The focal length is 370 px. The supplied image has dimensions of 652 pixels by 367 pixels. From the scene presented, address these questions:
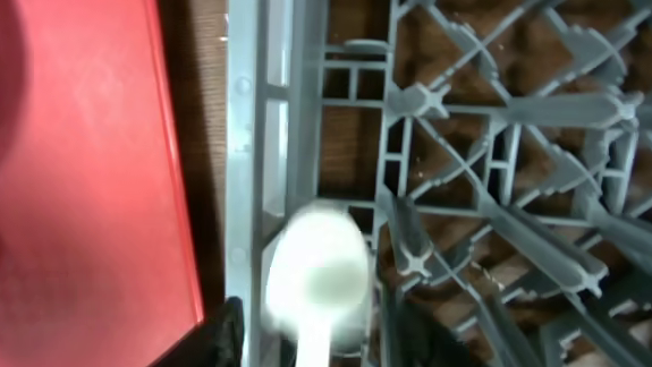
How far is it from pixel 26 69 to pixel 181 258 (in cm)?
15.3

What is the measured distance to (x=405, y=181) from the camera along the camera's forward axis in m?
0.19

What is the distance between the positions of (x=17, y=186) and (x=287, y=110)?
218 mm

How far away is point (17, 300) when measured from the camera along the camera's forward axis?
25.8 centimetres

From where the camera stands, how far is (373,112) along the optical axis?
0.660 feet

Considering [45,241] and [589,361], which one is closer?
[589,361]

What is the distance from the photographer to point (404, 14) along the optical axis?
179 millimetres

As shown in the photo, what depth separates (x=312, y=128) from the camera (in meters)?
0.18

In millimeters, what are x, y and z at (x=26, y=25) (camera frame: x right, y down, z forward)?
(-183, -97, 219)

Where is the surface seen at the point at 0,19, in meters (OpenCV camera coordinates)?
(-0.200, -0.101, 0.221)

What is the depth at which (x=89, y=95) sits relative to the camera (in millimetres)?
222

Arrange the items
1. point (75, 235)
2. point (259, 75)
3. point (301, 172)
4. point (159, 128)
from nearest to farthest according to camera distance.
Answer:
point (259, 75)
point (301, 172)
point (159, 128)
point (75, 235)

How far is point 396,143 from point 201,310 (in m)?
0.15

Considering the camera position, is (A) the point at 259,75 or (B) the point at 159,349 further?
(B) the point at 159,349

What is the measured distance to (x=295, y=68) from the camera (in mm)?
146

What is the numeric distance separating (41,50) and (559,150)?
295mm

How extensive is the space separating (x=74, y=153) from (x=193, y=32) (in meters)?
0.11

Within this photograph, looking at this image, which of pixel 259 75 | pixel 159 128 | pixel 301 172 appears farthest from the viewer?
pixel 159 128

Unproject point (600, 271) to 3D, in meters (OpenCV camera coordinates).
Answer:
(0.083, 0.027, 0.111)

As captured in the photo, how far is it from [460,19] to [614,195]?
11.5 centimetres

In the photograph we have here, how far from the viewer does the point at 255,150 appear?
0.374ft

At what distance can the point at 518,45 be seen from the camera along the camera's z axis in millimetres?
183

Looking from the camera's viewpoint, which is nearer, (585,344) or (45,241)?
(585,344)
